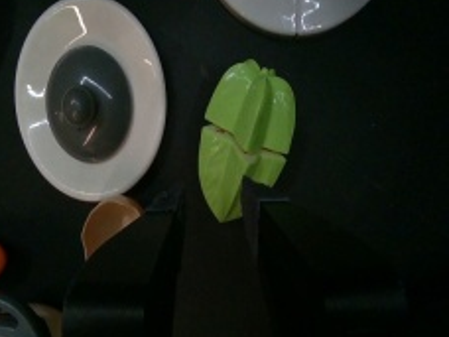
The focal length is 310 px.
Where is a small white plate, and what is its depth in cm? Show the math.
Location: (79, 20)
Endpoints: (16, 97), (164, 97)
Apparent size = 164 − 16 = 148 px
Physical size ≈ 10.2 cm
Depth = focal length × physical size ÷ apparent size = 310 × 10.2 ÷ 148 = 21.4 cm
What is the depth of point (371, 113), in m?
0.206
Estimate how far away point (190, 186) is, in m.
0.217
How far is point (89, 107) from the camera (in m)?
0.194
